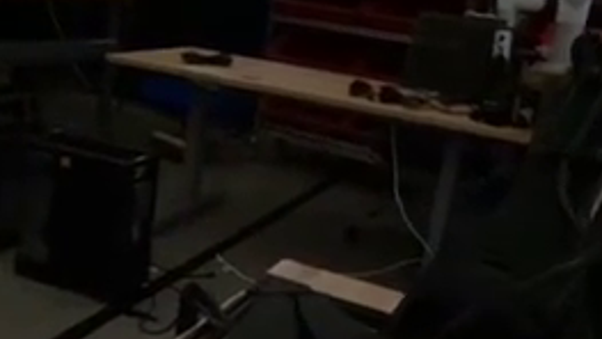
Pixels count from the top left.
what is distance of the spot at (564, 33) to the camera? 2.52 m
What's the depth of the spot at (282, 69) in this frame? 3.36 m
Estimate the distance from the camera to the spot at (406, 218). 3.37 m
